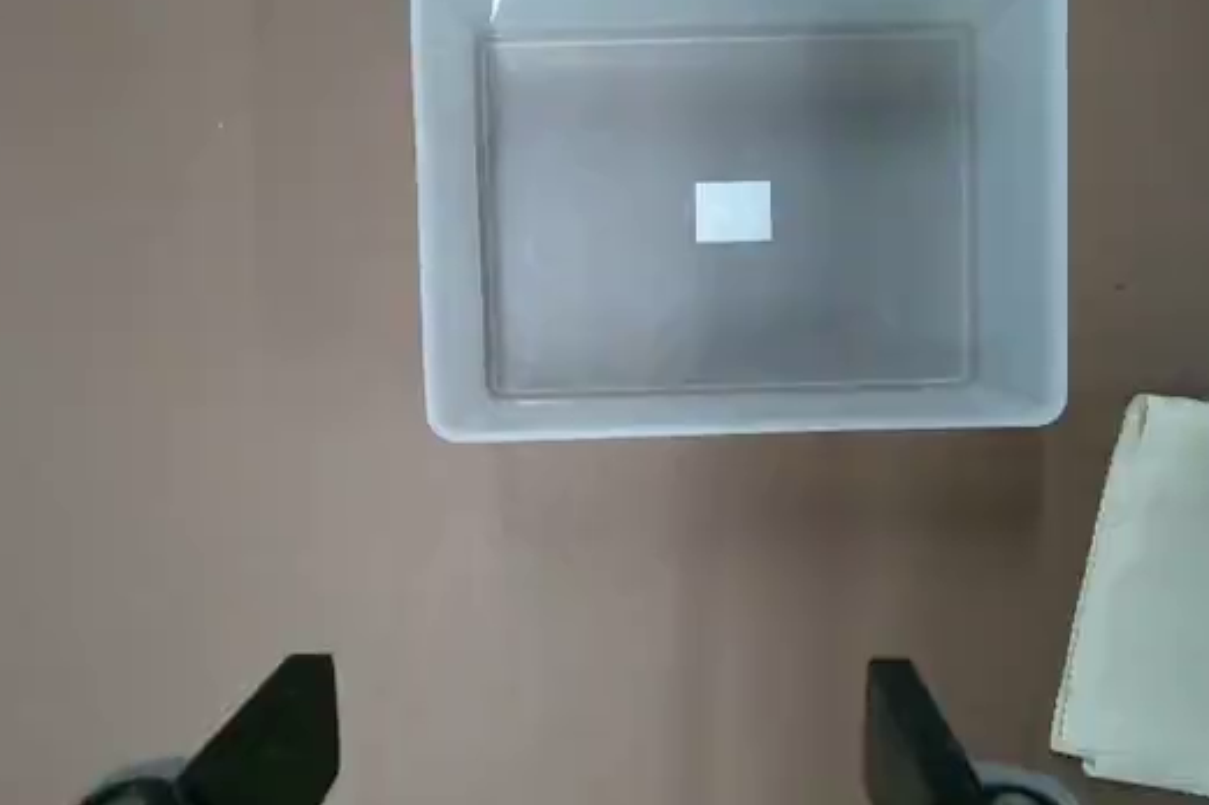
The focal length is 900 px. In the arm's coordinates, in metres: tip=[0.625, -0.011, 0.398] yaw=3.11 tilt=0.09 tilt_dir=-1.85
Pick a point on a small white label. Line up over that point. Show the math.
Small white label: at (734, 209)
Spot straight below the gripper: (637, 435)
Gap right in the picture ≈ 0.059 m
Gap up in the picture ≈ 0.138 m
Picture right, in the arm's axes = (cos(yaw), sin(yaw)) = (cos(3.11), sin(3.11)) = (-1.000, 0.032)
Picture up, in the arm's axes = (-sin(yaw), cos(yaw)) = (-0.032, -1.000)
Move = gap right × picture right + gap up × picture up = 0.059 × (-1.000, 0.032) + 0.138 × (-0.032, -1.000) = (-0.063, -0.136) m
Target = tip + move = (0.625, -0.011) + (-0.063, -0.136) = (0.562, -0.147) m
Distance to move = √((-0.063)² + (-0.136)²) = 0.150 m
Already lined up (within 0.02 m)? 0.150 ≥ 0.02, so no
